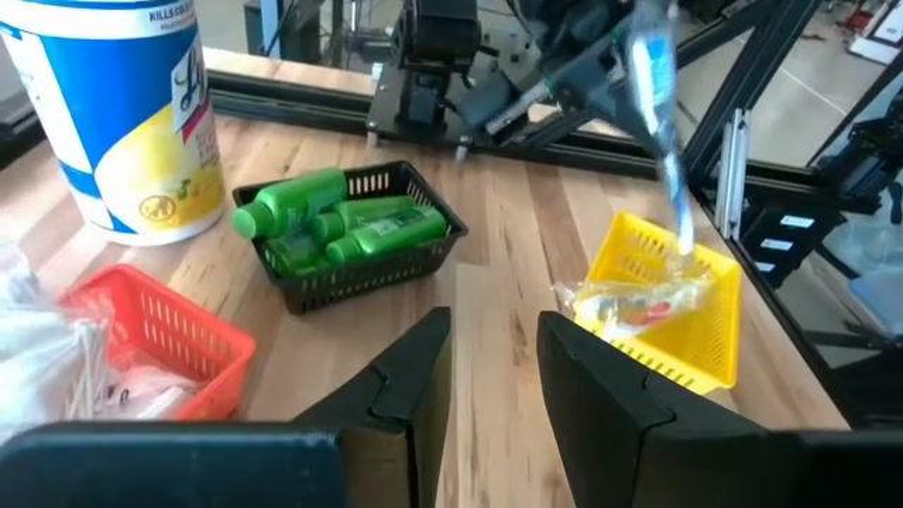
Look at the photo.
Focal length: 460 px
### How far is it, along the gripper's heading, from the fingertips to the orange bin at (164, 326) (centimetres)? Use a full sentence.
The forward distance from the fingertips along the gripper's pointing direction to the orange bin at (164, 326) is 15.5 centimetres.

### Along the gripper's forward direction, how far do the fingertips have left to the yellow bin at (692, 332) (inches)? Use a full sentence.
For the fingertips to be even with the yellow bin at (692, 332), the arm must advance 9.9 inches.

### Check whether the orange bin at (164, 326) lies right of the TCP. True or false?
False.

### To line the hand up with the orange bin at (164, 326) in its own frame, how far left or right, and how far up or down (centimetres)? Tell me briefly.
You'd move 19.2 centimetres to the left and 8.2 centimetres down.

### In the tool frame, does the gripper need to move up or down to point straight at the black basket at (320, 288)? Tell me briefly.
Move the gripper down.

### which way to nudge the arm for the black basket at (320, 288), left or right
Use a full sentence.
Compared with the jaws, the black basket at (320, 288) is off to the left.

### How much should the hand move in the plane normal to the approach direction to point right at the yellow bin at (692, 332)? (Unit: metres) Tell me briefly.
It's 0.193 metres to the right and 0.138 metres down.

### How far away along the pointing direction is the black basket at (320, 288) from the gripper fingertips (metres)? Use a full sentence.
The remaining forward travel before the fingers are even with the black basket at (320, 288) is 0.204 metres.

